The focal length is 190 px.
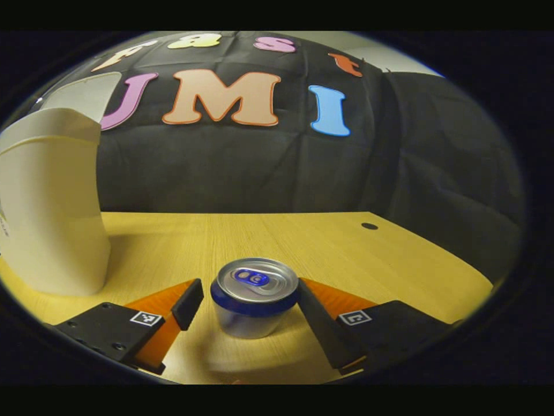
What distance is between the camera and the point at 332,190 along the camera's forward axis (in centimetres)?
65.2

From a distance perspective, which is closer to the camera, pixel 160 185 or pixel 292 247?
pixel 292 247

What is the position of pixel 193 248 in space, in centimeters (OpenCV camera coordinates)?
(-15.3, 8.6, 30.5)

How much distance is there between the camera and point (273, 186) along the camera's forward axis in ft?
1.924

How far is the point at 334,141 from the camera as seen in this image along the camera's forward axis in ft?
1.833

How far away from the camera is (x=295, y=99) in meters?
0.480

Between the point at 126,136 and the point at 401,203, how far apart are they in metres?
0.962

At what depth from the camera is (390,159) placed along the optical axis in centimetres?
56.2

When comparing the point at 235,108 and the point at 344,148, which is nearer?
the point at 235,108

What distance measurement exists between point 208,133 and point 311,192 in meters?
0.405

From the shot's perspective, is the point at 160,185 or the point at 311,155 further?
the point at 311,155

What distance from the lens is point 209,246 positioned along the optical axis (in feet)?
1.057

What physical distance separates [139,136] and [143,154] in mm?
68

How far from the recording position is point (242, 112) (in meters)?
0.456

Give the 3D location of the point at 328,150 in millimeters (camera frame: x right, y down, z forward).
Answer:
(180, -218, 572)

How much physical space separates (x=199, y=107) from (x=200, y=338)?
57.4 centimetres

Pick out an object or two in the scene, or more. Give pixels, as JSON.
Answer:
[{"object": "pop can", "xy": [255, 297]}, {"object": "wooden table", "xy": [320, 242]}, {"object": "white garbage bin", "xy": [48, 203]}]

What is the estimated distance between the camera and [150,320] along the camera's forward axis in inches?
2.17
